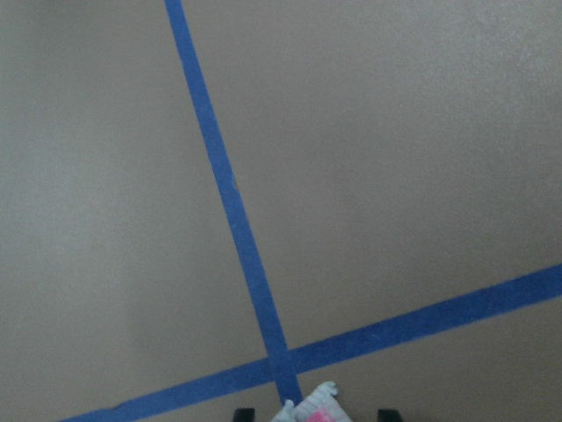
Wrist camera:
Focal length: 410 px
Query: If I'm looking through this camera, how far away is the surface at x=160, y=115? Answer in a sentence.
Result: Its depth is about 225 millimetres.
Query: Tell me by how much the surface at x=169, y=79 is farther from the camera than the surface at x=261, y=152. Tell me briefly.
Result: Roughly 32 millimetres farther from the camera.
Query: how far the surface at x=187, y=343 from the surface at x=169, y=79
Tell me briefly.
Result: About 142 millimetres.
